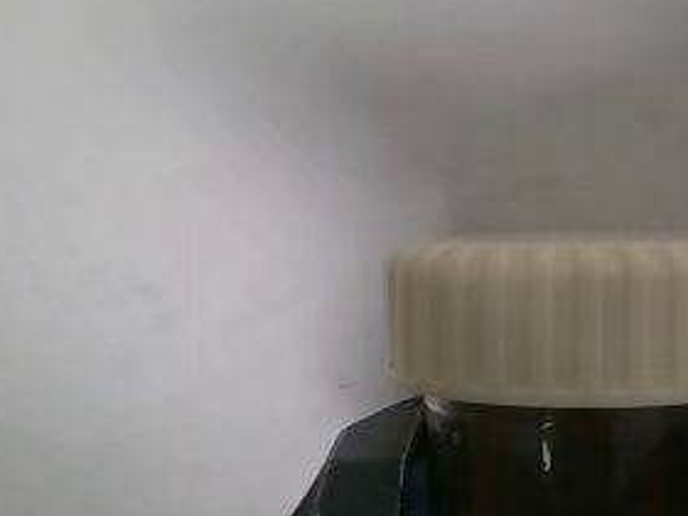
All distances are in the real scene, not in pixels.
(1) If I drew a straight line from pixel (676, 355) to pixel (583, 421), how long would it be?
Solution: 0.9 centimeters.
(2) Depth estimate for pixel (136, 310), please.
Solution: 11.2 centimeters.
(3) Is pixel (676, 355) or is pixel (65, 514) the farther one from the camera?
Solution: Pixel (65, 514).
